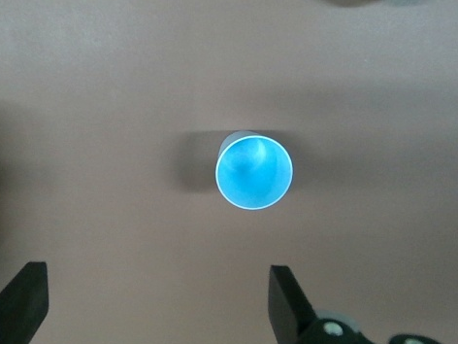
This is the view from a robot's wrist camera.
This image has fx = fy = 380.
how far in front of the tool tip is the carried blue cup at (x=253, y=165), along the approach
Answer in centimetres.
I'd say 29.5 cm.
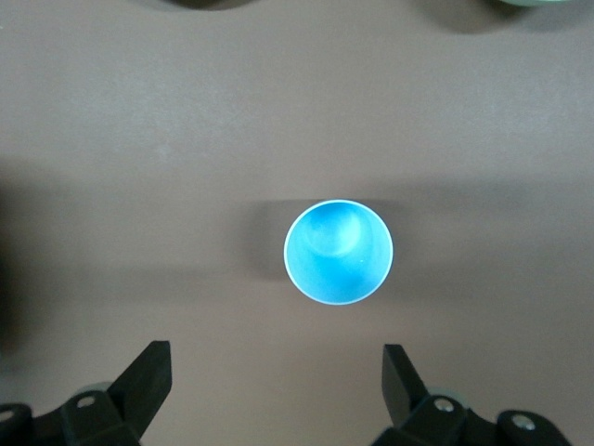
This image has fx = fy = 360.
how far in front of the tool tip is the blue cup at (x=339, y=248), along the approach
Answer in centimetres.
I'd say 17.7 cm.
